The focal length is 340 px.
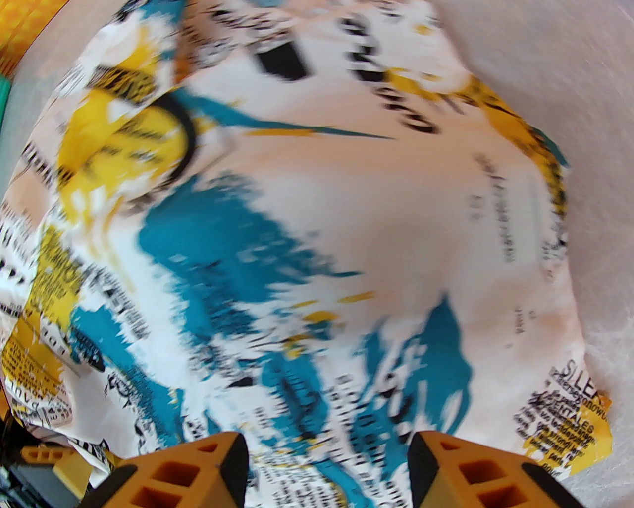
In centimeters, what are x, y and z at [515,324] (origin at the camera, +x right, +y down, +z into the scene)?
(8.8, 2.4, 12.7)

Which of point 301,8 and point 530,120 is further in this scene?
point 301,8

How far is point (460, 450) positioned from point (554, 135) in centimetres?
14.4

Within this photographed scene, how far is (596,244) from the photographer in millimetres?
117

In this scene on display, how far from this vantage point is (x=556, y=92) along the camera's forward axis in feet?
0.373

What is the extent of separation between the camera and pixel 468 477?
0.215ft

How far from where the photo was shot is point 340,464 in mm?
141

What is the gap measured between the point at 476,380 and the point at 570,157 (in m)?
0.117

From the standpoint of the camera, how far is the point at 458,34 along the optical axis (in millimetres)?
125

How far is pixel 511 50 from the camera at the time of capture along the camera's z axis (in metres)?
0.118

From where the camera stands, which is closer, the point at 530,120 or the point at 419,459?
the point at 419,459

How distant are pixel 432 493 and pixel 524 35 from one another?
205mm

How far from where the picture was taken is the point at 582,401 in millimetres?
114

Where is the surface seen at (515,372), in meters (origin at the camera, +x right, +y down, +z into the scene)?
(0.091, 0.047, 0.127)

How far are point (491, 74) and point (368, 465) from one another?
0.649 feet

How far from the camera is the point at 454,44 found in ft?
0.417
